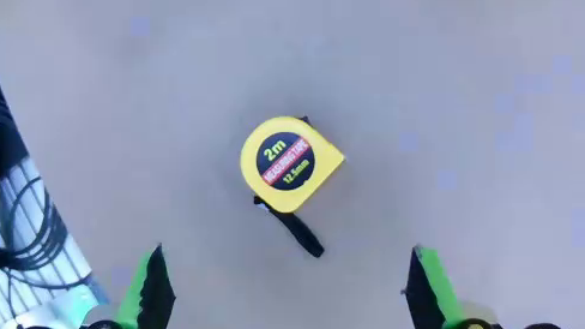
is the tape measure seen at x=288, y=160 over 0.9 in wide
Yes.
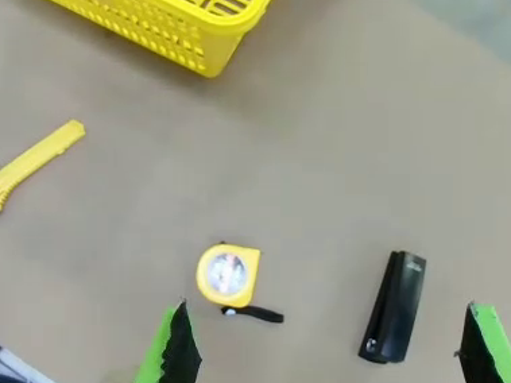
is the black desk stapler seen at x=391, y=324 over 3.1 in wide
No.
